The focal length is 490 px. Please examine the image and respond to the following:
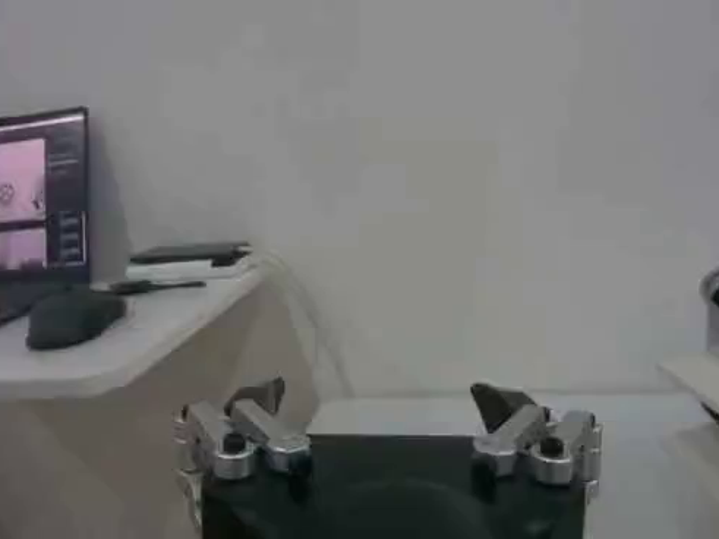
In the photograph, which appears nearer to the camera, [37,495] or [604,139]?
[604,139]

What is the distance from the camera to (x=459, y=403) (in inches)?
25.64

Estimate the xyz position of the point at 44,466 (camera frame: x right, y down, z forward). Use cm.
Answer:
(-54.8, 34.3, 83.0)

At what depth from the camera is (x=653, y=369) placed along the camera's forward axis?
61.6 centimetres

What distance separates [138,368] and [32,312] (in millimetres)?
141

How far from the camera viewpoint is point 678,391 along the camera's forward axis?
616 mm

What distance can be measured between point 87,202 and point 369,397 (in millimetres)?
493

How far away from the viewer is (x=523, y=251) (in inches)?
24.48

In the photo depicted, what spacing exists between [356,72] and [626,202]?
373 mm

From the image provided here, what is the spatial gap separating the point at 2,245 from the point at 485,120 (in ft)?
2.328

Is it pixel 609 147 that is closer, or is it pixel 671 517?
pixel 671 517

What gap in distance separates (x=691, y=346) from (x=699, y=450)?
35.7 centimetres

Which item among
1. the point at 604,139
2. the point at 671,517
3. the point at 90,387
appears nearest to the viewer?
the point at 90,387

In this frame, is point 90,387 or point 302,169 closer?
point 90,387

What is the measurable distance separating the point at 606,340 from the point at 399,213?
316 millimetres

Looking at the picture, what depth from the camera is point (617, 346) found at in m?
0.619

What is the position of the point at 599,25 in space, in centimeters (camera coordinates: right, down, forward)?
(27.8, -28.2, 55.8)

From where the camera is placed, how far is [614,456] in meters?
0.514

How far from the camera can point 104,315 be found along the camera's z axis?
47.0 centimetres

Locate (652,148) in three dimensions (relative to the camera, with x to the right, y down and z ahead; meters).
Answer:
(0.347, -0.143, 0.570)

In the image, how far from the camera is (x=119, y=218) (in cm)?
72.9

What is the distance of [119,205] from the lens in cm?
72.6

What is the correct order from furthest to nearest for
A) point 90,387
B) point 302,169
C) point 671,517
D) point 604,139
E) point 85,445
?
point 85,445 > point 302,169 > point 604,139 > point 671,517 > point 90,387
